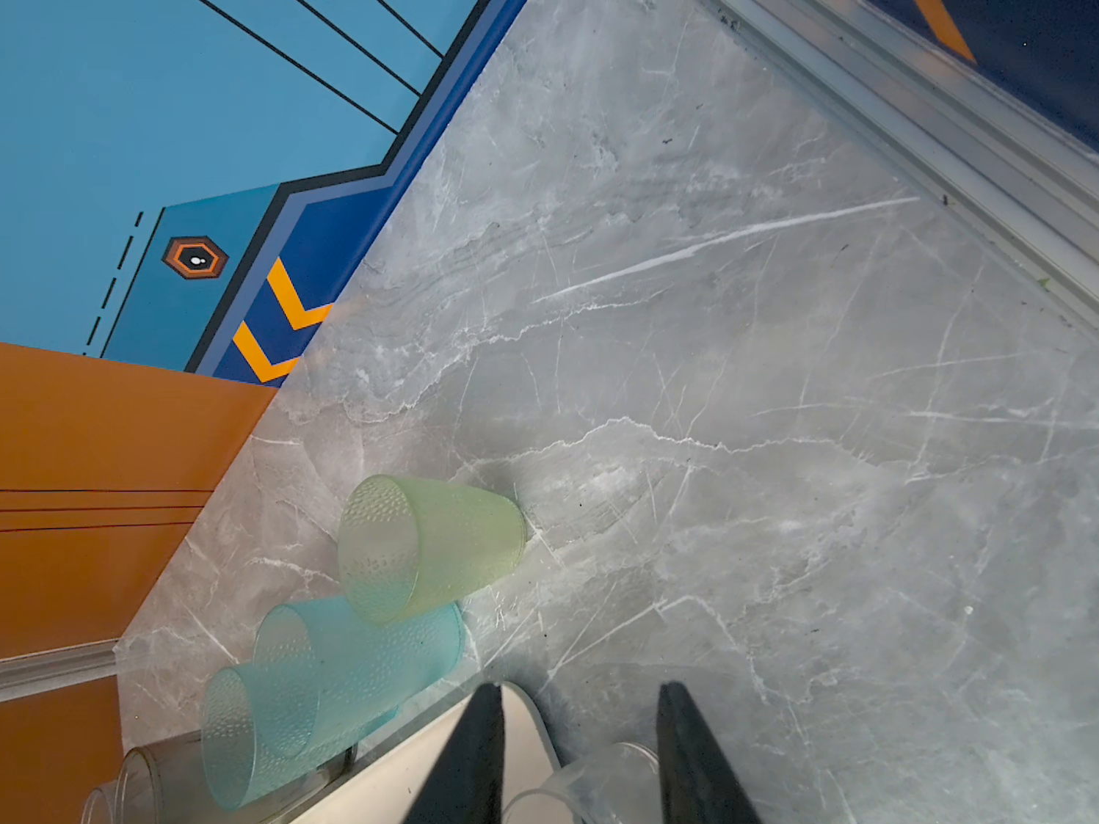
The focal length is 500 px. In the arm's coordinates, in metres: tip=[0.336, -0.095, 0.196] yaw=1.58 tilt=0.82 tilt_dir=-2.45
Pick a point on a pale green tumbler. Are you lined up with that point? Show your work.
Pale green tumbler: pixel (430, 536)
Where the gripper would land, going straight down: (790, 578)
Gap right in the picture ≈ -0.160 m
Gap up in the picture ≈ 0.019 m
Picture right, in the arm's axes = (cos(yaw), sin(yaw)) = (cos(1.58), sin(1.58)) = (-0.009, 1.000)
Picture up, in the arm's axes = (-sin(yaw), cos(yaw)) = (-1.000, -0.009)
Move = gap right × picture right + gap up × picture up = -0.160 × (-0.009, 1.000) + 0.019 × (-1.000, -0.009) = (-0.018, -0.160) m
New position = tip + move = (0.336, -0.095) + (-0.018, -0.160) = (0.318, -0.255) m
Length of the move = √((-0.018)² + (-0.160)²) = 0.161 m
Lined up (within 0.02 m)? 0.161 ≥ 0.02, so no
